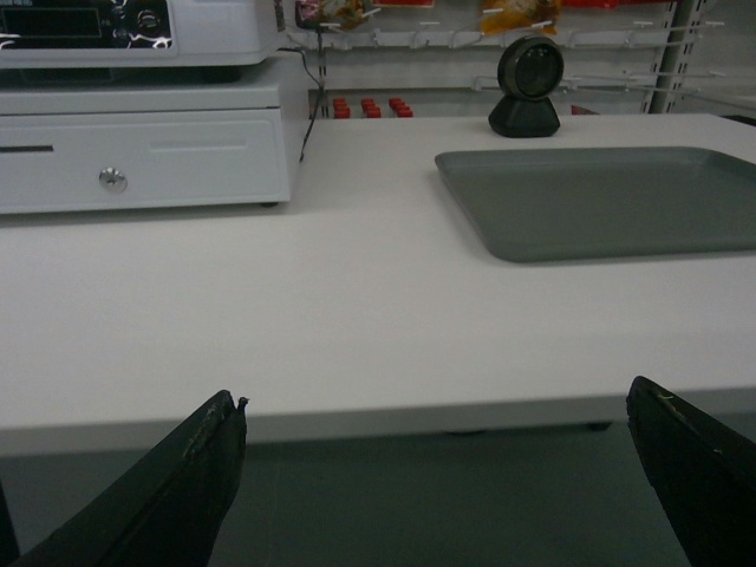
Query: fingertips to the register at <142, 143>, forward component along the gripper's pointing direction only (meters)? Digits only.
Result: 0.348
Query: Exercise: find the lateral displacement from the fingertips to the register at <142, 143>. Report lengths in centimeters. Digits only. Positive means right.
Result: -21.8
